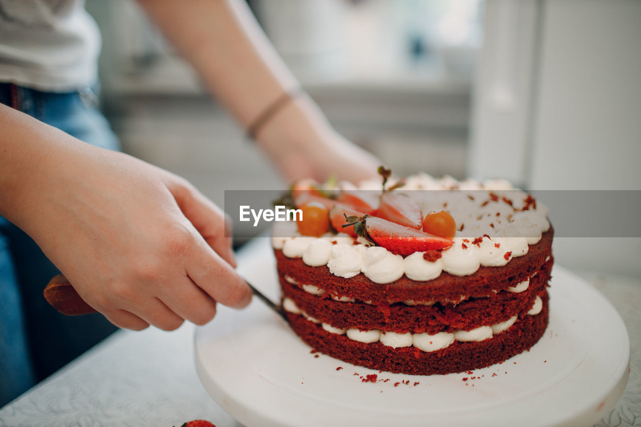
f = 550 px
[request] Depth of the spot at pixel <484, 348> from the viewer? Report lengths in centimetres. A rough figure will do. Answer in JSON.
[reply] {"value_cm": 32}
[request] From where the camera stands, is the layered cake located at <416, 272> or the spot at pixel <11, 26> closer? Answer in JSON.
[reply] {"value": "layered cake located at <416, 272>"}
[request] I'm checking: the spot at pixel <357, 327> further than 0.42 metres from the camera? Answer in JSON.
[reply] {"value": false}
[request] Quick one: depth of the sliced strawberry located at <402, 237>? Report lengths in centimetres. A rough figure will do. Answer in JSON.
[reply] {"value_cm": 31}
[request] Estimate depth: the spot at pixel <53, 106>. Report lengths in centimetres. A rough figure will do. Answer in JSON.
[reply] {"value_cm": 40}
